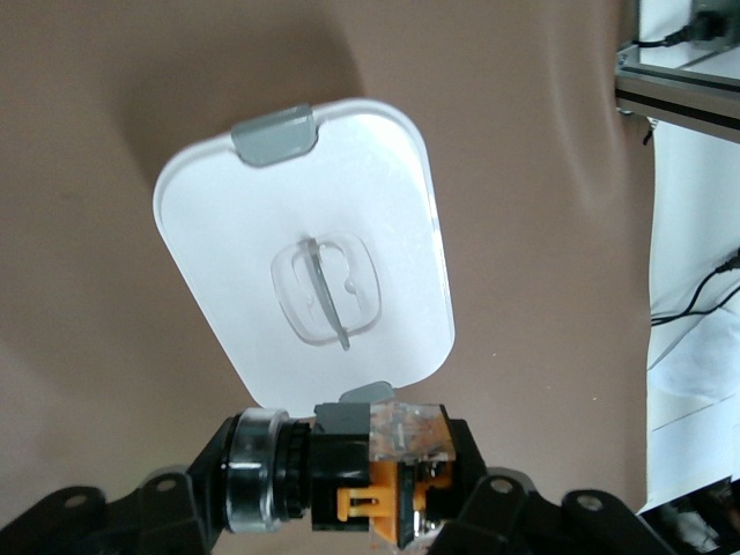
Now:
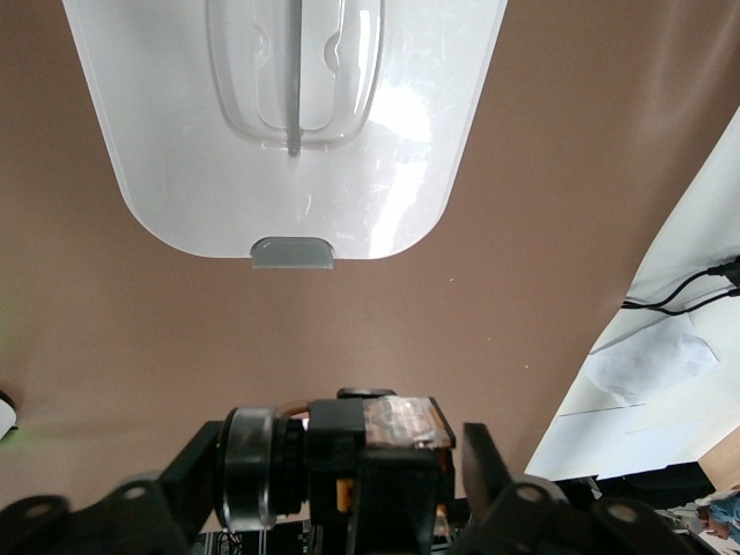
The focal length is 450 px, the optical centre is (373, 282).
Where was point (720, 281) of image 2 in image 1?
[735, 273]
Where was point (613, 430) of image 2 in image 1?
[717, 428]
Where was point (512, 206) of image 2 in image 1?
[517, 288]
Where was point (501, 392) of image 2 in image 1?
[583, 427]
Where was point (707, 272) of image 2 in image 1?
[715, 272]
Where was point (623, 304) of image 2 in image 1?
[653, 322]
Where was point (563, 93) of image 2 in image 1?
[516, 207]
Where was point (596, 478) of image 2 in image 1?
[730, 479]
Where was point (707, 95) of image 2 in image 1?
[626, 165]
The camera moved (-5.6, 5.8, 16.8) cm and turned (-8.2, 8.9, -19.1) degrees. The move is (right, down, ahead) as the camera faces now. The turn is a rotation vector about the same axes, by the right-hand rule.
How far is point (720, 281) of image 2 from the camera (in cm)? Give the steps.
Match in image 1: (735, 273)
Lens distortion: small
Without the rotation = (735, 273) rotated by (8.2, -8.9, 19.1) degrees = (627, 310)
Disparity in x = 627 - 720 = -93 px
Pixels from centre = 627 - 373 = 254 px
Depth = (focal length * move right - pixels from centre * move ahead) / disparity = (450 * (-5.6) - 254 * 16.8) / (-93) = (-2520 - 4267.2) / (-93) = -6787.2 / (-93) = 73.0 cm
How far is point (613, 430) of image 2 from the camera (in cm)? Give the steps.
Match in image 1: (717, 428)
Lens distortion: small
Without the rotation = (717, 428) rotated by (8.2, -8.9, 19.1) degrees = (560, 430)
Disparity in x = 560 - 613 = -53 px
Pixels from centre = 560 - 373 = 187 px
Depth = (focal length * move right - pixels from centre * move ahead) / disparity = (450 * (-5.6) - 187 * 16.8) / (-53) = (-2520 - 3141.6) / (-53) = -5661.6 / (-53) = 106.8 cm
